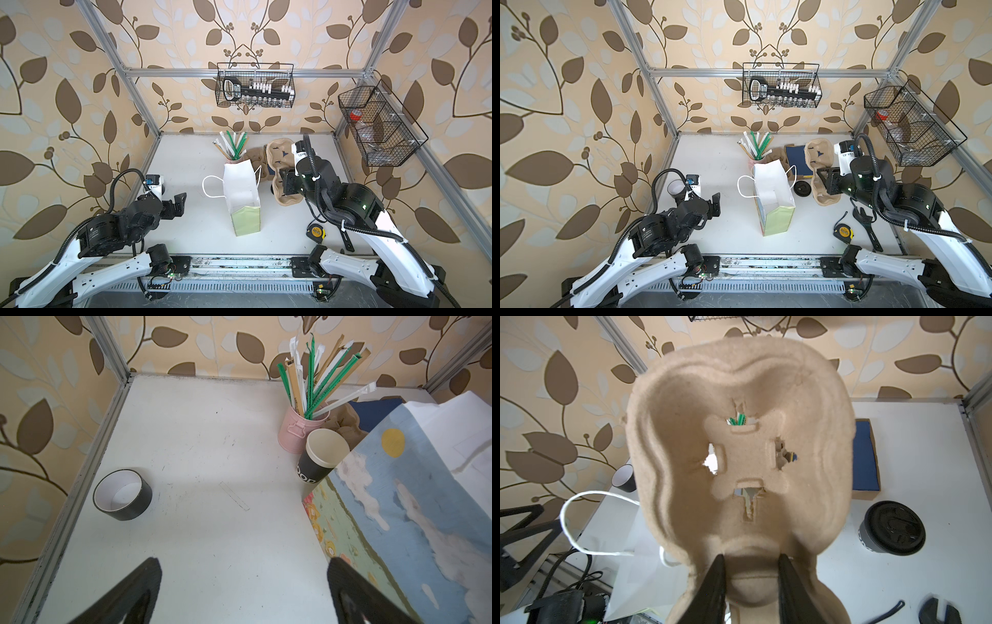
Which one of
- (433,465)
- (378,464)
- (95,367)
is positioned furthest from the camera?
(95,367)

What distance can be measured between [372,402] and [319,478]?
1.131 ft

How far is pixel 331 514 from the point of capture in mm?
307

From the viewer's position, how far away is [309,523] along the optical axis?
1.259ft

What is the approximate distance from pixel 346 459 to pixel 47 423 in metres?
0.58

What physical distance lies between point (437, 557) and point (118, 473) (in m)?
0.49

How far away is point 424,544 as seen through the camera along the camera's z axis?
172 mm

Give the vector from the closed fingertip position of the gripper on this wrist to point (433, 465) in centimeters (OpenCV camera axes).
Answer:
(17.0, -5.5, 5.9)

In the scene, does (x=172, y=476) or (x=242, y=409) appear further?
(x=242, y=409)

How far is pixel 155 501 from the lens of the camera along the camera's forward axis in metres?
0.38

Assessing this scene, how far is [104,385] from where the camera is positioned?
527 mm

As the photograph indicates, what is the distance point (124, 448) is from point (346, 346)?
546 millimetres

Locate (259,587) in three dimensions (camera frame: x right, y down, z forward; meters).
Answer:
(0.025, 0.203, 0.318)

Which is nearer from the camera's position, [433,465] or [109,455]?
[433,465]

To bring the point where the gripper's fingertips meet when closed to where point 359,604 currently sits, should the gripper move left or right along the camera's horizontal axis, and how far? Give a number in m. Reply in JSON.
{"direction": "right", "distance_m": 0.047}

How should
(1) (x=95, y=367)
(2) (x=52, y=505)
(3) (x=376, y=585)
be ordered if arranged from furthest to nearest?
(1) (x=95, y=367) > (2) (x=52, y=505) > (3) (x=376, y=585)

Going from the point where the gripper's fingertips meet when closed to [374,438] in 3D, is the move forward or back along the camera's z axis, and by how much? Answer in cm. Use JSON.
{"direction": "forward", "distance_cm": 10.9}

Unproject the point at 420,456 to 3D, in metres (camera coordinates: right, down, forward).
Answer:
(0.166, -0.012, 0.162)

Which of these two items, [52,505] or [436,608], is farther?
[52,505]

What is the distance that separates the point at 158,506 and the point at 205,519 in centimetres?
10.5

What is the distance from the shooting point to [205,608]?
0.29m

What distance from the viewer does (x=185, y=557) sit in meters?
0.33

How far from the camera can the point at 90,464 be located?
1.459 feet

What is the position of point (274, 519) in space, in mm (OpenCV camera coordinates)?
(64, 102, 382)

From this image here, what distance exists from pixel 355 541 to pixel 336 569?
0.728ft

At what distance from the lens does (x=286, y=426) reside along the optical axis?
430 mm

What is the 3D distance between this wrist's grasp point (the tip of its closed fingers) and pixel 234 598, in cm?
26.8
